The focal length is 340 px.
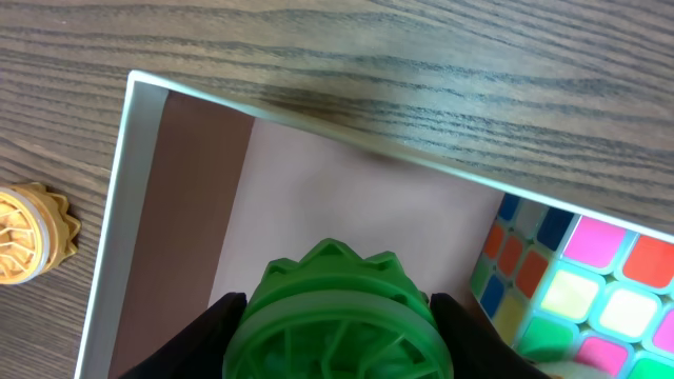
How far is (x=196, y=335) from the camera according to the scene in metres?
0.068

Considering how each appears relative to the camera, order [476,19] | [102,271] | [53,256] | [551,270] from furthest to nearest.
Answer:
[53,256] → [476,19] → [551,270] → [102,271]

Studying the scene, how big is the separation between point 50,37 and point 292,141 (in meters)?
0.141

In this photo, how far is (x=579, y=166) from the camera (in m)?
0.160

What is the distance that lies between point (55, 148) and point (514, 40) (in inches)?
9.61

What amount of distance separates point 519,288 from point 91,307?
0.139m

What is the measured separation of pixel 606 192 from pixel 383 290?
14.6 centimetres

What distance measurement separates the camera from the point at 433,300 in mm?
90

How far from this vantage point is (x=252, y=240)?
0.182 m

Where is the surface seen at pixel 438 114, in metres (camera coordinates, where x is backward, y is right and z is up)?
(-0.163, 0.050, 0.035)

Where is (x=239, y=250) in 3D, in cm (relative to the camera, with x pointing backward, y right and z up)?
(-18.4, -5.1, -3.3)

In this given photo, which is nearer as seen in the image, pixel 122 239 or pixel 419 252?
pixel 122 239

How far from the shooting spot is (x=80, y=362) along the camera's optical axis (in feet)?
0.312

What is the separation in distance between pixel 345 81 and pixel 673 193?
0.162 meters

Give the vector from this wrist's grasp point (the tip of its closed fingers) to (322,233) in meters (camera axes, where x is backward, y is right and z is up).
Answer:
(-0.083, -0.006, 0.011)

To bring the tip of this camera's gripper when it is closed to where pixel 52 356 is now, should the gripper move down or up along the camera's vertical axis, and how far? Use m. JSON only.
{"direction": "down", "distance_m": 0.070}

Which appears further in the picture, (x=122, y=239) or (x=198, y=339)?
(x=122, y=239)

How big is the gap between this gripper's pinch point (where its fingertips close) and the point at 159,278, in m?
0.069

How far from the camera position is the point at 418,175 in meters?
0.168

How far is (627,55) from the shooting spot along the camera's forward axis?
15.1cm

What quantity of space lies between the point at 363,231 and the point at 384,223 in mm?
11

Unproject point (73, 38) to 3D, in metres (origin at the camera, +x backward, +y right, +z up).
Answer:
(-0.177, -0.137, 0.079)

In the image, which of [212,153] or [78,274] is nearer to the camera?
[212,153]

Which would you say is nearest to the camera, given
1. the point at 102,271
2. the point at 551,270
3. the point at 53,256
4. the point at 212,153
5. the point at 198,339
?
the point at 198,339

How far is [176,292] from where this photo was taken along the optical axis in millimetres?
141

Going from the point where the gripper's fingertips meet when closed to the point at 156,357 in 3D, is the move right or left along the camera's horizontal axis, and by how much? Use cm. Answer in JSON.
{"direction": "left", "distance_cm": 3.1}

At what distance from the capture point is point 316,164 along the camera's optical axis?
172 millimetres
